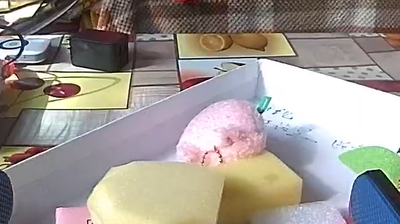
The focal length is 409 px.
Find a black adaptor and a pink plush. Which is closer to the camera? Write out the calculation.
Black adaptor: pixel (99, 50), depth: about 47.4 cm
Pink plush: pixel (221, 133), depth: about 25.2 cm
Comparison: 25.2 < 47.4
Closer to the camera: pink plush
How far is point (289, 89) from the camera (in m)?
0.383
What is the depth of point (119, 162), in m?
0.281
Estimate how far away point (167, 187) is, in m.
0.187
